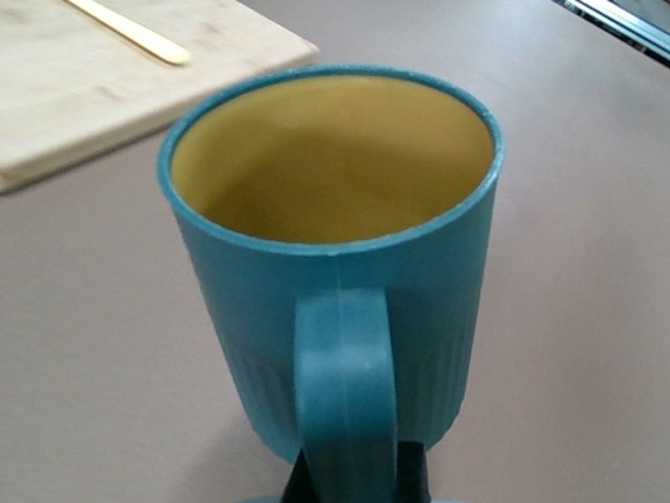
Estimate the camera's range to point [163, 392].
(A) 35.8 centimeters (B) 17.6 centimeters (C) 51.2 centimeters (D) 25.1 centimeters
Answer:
(D) 25.1 centimeters
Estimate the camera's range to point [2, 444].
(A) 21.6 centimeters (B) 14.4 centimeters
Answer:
(A) 21.6 centimeters
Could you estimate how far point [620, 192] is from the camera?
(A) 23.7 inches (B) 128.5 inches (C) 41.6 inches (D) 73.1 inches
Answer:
(A) 23.7 inches
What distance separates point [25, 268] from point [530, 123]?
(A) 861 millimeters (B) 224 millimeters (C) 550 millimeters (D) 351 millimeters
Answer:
(C) 550 millimeters
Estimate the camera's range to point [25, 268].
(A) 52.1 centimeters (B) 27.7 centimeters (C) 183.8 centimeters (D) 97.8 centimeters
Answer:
(B) 27.7 centimeters
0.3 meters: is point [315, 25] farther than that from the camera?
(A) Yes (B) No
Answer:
(A) Yes
